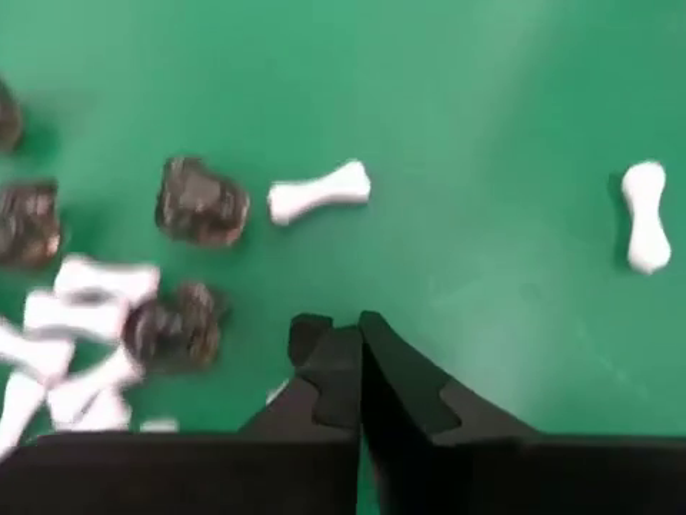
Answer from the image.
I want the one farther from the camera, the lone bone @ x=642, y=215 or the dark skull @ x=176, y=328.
the lone bone
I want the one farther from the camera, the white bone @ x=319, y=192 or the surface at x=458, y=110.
the surface at x=458, y=110
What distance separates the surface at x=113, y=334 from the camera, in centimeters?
approximately 9.6 cm
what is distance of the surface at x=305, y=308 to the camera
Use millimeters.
approximately 106 mm
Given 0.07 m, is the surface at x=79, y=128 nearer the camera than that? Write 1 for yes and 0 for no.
0
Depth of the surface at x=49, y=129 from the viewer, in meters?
approximately 0.107 m
